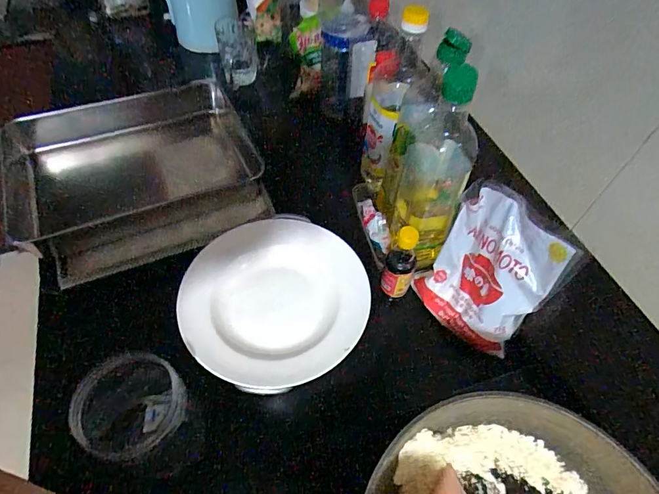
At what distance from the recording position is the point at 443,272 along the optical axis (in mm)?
559

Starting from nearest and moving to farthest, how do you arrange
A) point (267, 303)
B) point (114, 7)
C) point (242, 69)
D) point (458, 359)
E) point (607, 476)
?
1. point (607, 476)
2. point (267, 303)
3. point (458, 359)
4. point (242, 69)
5. point (114, 7)

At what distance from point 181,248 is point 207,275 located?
0.133 m

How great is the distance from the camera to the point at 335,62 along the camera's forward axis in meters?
0.790

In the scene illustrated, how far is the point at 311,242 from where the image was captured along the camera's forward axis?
0.531 meters

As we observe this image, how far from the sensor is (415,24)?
522 mm

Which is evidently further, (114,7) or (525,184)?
(114,7)

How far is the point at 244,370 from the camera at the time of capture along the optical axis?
16.83 inches

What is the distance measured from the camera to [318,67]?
33.11 inches

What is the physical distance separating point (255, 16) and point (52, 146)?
0.568 meters

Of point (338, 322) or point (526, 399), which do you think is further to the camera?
point (338, 322)

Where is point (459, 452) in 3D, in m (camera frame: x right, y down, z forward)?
(0.113, 0.179, 0.355)

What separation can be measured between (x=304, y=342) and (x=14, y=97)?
151.0 centimetres

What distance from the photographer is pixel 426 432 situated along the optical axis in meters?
0.343

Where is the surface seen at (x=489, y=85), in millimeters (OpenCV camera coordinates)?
(183, -185, 469)

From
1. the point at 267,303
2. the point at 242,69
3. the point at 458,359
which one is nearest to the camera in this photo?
the point at 267,303

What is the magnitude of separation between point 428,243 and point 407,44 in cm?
27.3

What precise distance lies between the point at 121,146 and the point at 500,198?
684 millimetres

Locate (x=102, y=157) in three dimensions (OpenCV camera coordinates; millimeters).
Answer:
(-437, -171, 784)

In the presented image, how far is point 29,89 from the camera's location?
53.96 inches

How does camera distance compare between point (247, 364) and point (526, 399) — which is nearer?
point (526, 399)

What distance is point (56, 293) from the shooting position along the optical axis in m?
0.559

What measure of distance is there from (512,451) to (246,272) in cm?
34.3
